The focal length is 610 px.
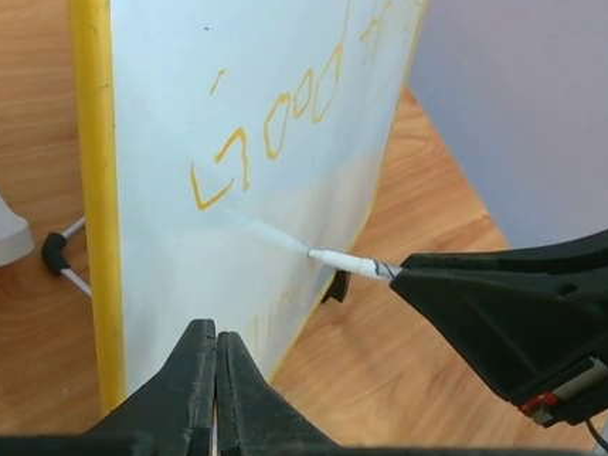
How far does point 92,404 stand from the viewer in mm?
301

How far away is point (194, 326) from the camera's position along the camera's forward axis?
0.452ft

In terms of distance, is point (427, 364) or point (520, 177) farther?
point (520, 177)

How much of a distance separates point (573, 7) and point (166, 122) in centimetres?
71.3

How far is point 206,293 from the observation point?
200 mm

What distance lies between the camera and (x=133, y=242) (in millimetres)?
141

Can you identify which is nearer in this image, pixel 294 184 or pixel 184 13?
pixel 184 13

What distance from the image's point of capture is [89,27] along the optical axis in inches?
4.07

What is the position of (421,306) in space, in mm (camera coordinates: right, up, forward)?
(58, -40, 319)

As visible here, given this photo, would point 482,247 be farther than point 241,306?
Yes

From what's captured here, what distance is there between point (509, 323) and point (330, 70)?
0.145 metres

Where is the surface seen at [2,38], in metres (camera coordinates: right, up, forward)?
(-0.193, 0.122, 0.375)

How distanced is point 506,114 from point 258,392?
2.492 ft

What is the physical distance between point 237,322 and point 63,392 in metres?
0.114

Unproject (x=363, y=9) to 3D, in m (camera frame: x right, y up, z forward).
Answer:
(0.024, 0.092, 0.270)

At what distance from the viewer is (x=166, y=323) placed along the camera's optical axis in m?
0.175

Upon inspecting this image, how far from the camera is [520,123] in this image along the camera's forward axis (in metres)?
0.789

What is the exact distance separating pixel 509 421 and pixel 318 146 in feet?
1.311

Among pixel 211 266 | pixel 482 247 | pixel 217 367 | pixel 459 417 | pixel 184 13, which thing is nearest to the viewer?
pixel 217 367

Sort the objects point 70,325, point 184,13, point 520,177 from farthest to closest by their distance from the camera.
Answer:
1. point 520,177
2. point 70,325
3. point 184,13

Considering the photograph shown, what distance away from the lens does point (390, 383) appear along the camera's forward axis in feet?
1.565

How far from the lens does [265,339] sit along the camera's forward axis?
0.307 m

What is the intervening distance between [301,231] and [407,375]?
0.797 ft
